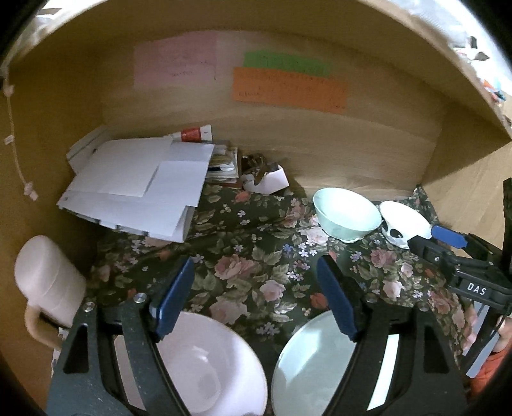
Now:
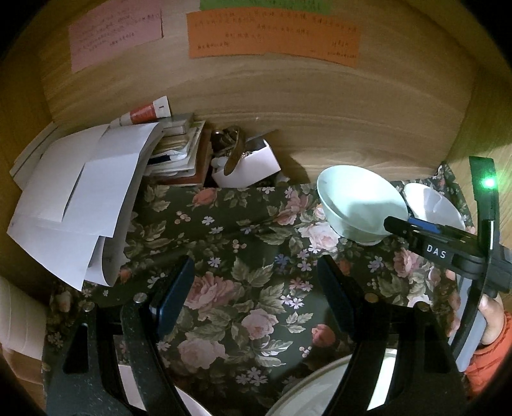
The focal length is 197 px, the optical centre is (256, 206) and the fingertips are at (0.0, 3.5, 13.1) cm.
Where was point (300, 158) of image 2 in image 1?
[301, 180]
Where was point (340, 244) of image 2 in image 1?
[329, 241]
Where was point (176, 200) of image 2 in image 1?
[224, 196]
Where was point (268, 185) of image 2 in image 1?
[280, 195]
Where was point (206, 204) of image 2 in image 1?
[243, 201]
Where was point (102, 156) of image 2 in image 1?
[176, 159]
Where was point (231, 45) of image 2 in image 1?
[261, 96]
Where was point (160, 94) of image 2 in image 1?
[205, 122]
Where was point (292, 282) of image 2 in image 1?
[295, 263]
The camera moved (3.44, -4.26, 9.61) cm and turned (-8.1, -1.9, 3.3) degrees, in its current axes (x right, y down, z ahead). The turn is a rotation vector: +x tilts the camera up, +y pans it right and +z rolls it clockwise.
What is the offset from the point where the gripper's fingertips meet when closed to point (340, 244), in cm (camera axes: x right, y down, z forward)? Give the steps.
Match in image 1: (329, 241)
Lens distortion: small
Without the rotation = (329, 241) rotated by (8.1, 1.9, -3.3) degrees = (337, 209)
Parallax in y = 209 - 244 = -35 px
Pixels from centre = 209 - 206 = 3 px
Depth = (focal length × move down - pixels from centre × move ahead) / parallax = (197 × (-4.26) - 3 × 9.61) / (-35) = (-839.22 - 28.83) / (-35) = -868.05 / (-35) = 24.8 cm
Right of the camera ≈ 11.4 cm
Down from the camera ≈ 5.2 cm
Offset = (right, down, depth) - fingertips = (11.4, 5.2, 24.8) - (0.0, 3.5, 13.1) = (11.4, 1.7, 11.7) cm
Would closing now pinch that exact spot? no
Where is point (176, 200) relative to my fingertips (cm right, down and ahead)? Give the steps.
Match in image 1: (224, 196)
Lens distortion: too large to triangulate
Estimated depth ≈ 16.0 cm
Right of the camera ≈ -6.9 cm
Down from the camera ≈ -0.5 cm
Offset = (right, down, depth) - fingertips = (-6.9, -0.5, 16.0) - (0.0, 3.5, 13.1) = (-6.9, -4.0, 2.9) cm
Would closing now pinch that exact spot? no
